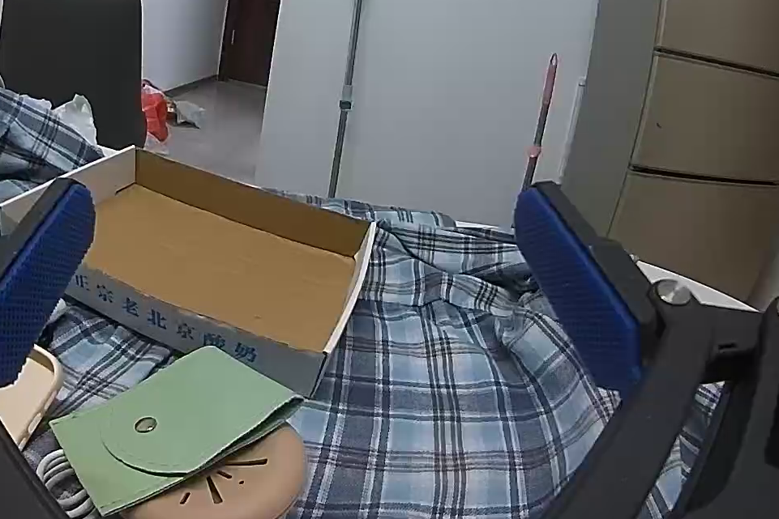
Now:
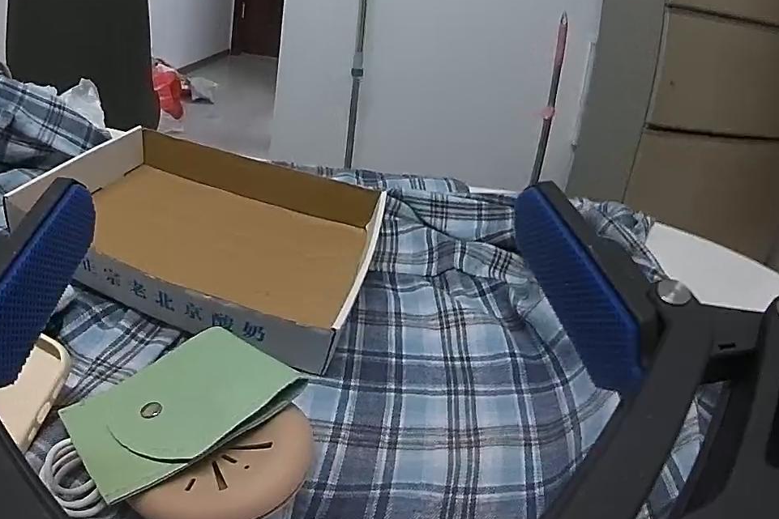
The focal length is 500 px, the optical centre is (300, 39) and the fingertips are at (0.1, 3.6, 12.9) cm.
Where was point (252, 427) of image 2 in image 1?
[247, 444]
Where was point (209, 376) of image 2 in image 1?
[204, 393]
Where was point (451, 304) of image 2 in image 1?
[438, 334]
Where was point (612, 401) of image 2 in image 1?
[598, 424]
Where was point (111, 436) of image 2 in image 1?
[105, 449]
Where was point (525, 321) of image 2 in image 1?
[510, 351]
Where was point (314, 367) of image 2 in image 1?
[305, 390]
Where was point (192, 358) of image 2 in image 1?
[185, 375]
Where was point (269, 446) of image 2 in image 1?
[264, 463]
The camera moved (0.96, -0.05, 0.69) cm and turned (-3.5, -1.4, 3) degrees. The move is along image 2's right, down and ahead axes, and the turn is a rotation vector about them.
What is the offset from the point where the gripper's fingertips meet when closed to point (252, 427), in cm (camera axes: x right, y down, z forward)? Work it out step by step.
In image 1: (247, 444)
Lens distortion: too large to triangulate
Estimated depth ~ 15.0 cm
Right of the camera ~ -1.9 cm
Down from the camera ~ 15.1 cm
From the fingertips = (right, down, depth) - fingertips = (-1.9, 15.1, 15.0) - (0.1, 3.6, 12.9) = (-2.0, 11.5, 2.1) cm
Would closing now pinch that exact spot? no
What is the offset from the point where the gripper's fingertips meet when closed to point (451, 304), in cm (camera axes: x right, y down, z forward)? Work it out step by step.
In image 1: (438, 334)
Lens distortion: too large to triangulate
Estimated depth ~ 30.1 cm
Right of the camera ~ 10.5 cm
Down from the camera ~ 18.5 cm
From the fingertips = (right, down, depth) - fingertips = (10.5, 18.5, 30.1) - (0.1, 3.6, 12.9) = (10.4, 14.9, 17.2) cm
Would closing now pinch that exact spot? no
